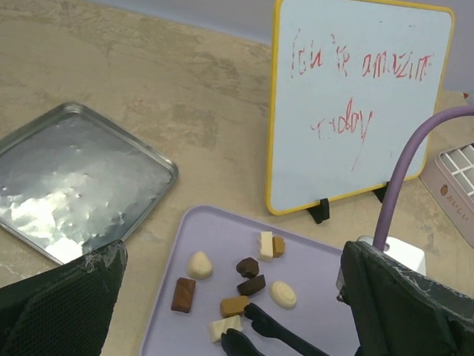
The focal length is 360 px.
To be level with the brown bar at (185, 289), the gripper must still advance 4.2 in.
Measured from the fingertips, the tray at (71, 180) is 14.3 in away.
For the fingers to line up with the brown bar at (185, 289), the hand should shift 3.0 in left.
